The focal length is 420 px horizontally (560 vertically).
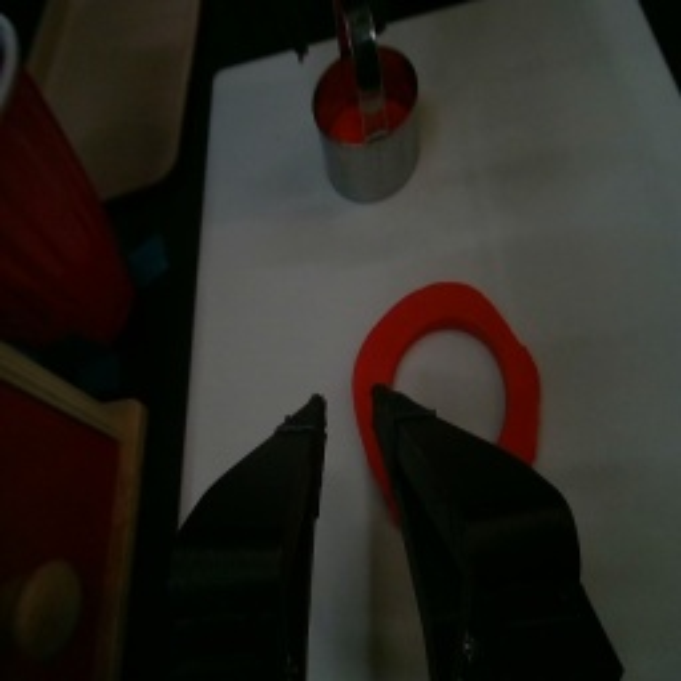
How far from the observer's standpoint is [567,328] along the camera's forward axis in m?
0.19

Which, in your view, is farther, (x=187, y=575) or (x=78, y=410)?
(x=78, y=410)

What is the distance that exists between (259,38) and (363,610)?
11.68 inches

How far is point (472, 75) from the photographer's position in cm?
25.4

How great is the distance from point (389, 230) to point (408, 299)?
39 mm

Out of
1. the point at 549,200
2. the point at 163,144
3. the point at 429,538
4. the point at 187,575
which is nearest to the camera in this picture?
the point at 187,575

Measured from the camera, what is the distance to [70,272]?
19.7 cm

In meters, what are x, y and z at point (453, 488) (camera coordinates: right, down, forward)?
(0.022, 0.021, 0.081)

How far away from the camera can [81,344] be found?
0.741 ft

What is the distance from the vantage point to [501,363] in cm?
18.8

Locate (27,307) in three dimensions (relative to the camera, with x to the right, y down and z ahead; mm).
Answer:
(-145, -13, 189)

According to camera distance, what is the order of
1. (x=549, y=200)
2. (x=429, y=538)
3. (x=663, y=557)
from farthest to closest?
(x=549, y=200) > (x=663, y=557) > (x=429, y=538)

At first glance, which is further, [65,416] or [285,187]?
[285,187]

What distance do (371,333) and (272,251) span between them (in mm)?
74

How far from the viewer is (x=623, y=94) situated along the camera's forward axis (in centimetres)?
22.9

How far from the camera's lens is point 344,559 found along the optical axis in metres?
0.18

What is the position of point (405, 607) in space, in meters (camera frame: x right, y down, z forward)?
(0.025, 0.080, 0.168)

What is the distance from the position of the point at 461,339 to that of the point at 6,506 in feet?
0.62

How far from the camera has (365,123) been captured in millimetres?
207

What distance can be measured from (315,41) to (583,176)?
0.622 feet

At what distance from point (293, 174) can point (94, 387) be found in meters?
0.14

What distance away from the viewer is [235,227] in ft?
0.81

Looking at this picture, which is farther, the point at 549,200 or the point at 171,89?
the point at 171,89
